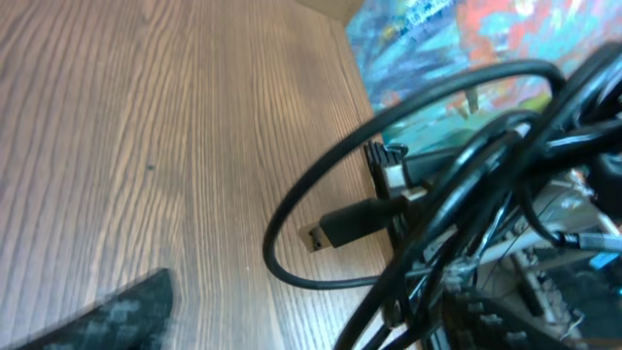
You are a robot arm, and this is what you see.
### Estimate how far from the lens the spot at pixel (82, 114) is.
Around 13.3 inches.

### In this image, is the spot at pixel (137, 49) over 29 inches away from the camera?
No.

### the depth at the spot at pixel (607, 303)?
Around 87.6 inches.

